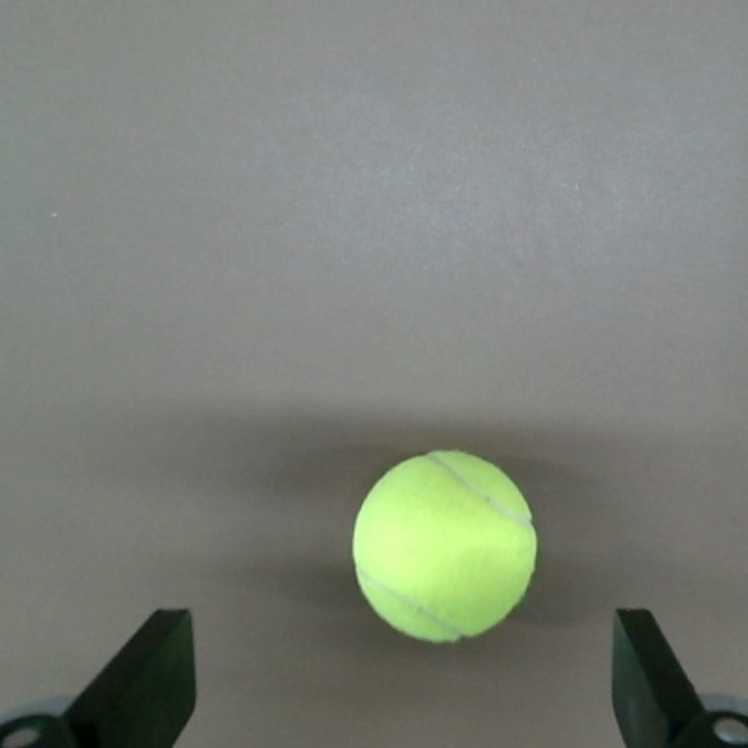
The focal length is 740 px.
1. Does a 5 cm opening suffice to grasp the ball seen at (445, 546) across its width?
no
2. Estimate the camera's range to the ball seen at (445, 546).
24.9 cm
